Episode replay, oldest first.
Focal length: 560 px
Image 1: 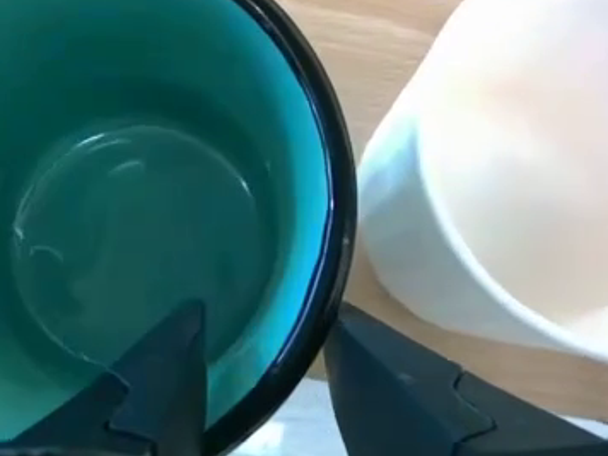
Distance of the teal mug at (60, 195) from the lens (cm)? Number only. 14.9
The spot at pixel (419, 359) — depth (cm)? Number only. 8.2
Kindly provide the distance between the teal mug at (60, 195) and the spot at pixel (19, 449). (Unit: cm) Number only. 13.0
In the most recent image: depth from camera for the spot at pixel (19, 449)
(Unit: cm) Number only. 3.2
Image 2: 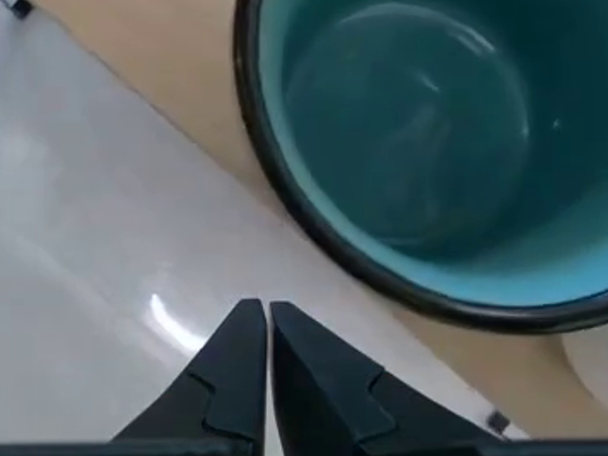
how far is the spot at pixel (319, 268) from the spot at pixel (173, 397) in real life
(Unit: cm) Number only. 29.0
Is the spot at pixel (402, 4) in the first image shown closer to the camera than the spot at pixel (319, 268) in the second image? yes
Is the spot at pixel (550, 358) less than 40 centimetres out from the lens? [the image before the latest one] yes
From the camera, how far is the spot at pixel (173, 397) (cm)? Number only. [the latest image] 6.5
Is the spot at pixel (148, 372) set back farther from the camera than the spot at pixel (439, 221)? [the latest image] yes
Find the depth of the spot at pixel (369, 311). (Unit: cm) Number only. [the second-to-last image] 19.7
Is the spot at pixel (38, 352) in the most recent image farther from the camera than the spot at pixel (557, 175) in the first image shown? yes
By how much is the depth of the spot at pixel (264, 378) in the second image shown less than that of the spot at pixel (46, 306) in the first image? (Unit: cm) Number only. 7.4
